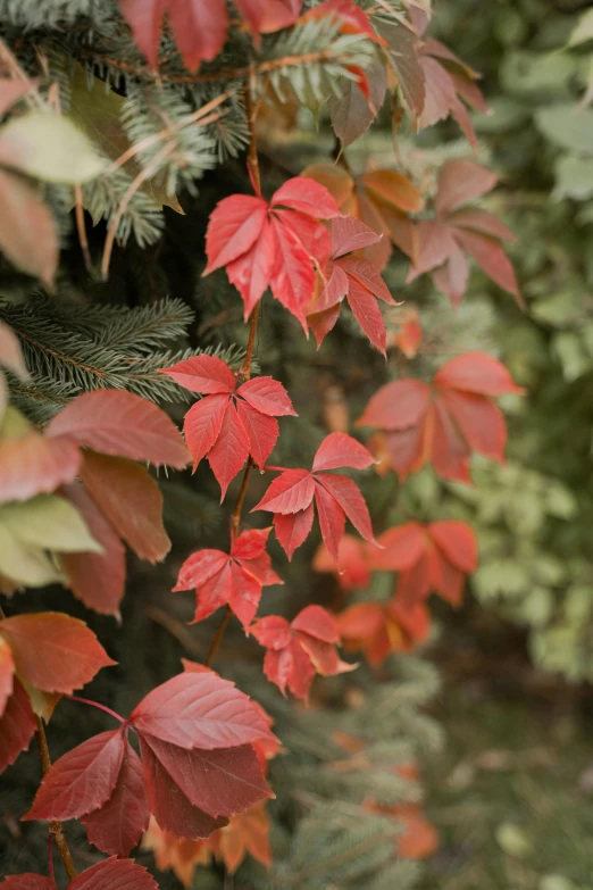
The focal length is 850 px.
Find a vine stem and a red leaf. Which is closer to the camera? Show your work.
Vine stem: pixel (247, 362), depth ≈ 52.6 cm
Red leaf: pixel (200, 714), depth ≈ 47.1 cm
Comparison: 47.1 < 52.6
Answer: red leaf
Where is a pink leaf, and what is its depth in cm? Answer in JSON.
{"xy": [122, 427], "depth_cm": 42.3}
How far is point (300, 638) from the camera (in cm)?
56.2
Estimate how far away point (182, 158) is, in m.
0.460
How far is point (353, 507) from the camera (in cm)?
52.2
